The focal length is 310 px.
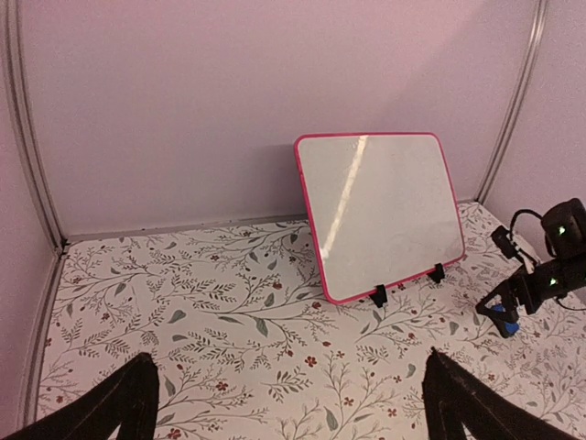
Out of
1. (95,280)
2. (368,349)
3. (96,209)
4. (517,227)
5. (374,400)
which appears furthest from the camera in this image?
(517,227)

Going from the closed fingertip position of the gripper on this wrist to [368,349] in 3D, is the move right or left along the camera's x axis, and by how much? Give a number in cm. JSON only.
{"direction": "right", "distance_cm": 11.7}

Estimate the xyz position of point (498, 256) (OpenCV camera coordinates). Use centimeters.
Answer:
(51.7, 10.0, 65.3)

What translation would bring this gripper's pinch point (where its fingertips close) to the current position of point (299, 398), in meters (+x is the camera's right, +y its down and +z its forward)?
(0.012, 0.183, 0.263)

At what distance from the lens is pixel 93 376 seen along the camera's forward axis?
0.328 metres

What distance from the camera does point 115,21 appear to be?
37.7cm

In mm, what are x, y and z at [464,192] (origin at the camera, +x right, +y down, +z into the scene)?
(552, -72, 882)

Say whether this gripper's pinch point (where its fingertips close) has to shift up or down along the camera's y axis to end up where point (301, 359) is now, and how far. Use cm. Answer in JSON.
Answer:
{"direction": "down", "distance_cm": 14.9}

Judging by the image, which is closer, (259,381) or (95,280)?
(259,381)

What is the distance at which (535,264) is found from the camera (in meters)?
0.383

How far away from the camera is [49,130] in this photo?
431mm

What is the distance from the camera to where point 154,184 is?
56.5 centimetres

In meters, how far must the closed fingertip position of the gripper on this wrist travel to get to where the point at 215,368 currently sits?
0.338

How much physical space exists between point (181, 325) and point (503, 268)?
691 millimetres

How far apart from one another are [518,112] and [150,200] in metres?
1.015

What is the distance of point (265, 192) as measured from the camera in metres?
0.657

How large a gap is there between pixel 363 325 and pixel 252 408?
217 millimetres

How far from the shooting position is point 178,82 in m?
0.473

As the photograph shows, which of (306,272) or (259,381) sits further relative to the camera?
(306,272)

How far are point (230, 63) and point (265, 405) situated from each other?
1.713ft

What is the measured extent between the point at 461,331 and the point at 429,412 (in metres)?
0.476

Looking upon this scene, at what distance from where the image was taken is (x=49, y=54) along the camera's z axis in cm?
36.2

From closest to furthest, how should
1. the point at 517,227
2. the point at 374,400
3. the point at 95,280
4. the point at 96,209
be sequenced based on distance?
the point at 374,400 < the point at 95,280 < the point at 96,209 < the point at 517,227

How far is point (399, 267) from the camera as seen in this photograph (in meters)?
0.523

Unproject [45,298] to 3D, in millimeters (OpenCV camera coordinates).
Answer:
(-445, 150, 434)

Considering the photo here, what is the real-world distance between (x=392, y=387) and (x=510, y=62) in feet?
2.808

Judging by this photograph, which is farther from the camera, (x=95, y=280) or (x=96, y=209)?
(x=96, y=209)
